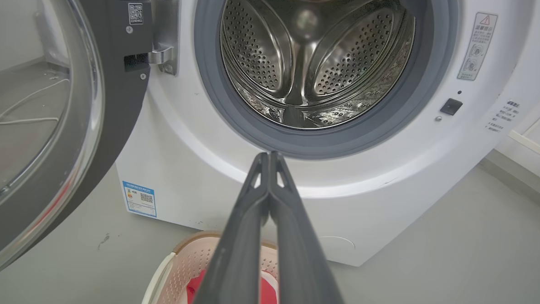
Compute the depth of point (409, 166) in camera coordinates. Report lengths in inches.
~15.0 in
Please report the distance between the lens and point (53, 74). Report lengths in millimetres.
~190 mm
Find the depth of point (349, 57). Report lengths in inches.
~26.0 in
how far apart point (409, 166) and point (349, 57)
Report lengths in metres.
~0.414 m
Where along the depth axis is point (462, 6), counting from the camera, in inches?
~9.6 in
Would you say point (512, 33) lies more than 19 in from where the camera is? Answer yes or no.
No
